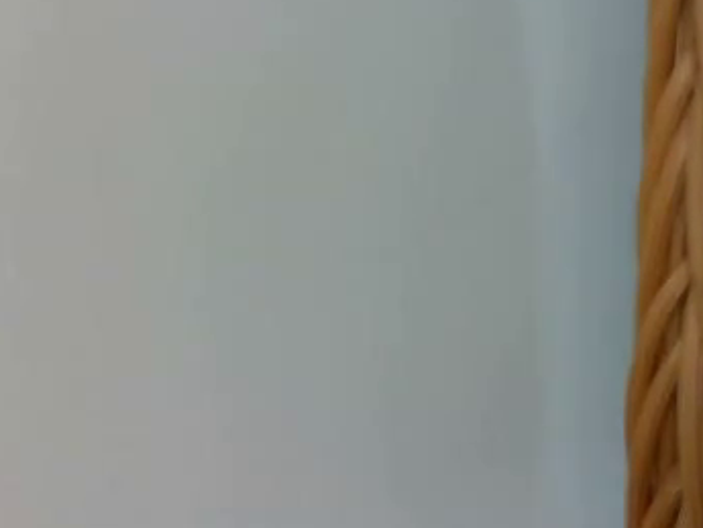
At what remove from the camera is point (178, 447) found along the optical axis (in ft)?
0.851

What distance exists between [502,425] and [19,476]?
120 mm

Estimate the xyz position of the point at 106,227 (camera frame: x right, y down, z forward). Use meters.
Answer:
(-0.049, -0.007, 0.253)

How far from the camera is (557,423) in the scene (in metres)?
0.317

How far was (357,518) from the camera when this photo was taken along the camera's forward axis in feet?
0.928

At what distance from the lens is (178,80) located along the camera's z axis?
26.2cm

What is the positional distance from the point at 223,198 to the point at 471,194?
6.8 centimetres

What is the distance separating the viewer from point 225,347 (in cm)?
26.6

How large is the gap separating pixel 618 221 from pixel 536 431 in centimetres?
6.2

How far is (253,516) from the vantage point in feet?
0.881

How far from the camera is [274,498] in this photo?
0.890ft

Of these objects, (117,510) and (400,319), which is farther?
(400,319)

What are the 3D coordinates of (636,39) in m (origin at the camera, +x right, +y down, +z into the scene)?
(0.077, -0.061, 0.337)

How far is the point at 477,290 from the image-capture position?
304 millimetres

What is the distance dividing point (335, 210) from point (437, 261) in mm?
31

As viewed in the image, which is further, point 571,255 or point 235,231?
point 571,255

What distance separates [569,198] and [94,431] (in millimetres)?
138

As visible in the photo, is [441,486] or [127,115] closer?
[127,115]

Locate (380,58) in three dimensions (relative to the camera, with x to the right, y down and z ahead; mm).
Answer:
(7, -48, 291)

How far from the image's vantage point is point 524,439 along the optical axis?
31.1cm

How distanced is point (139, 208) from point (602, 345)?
0.133m
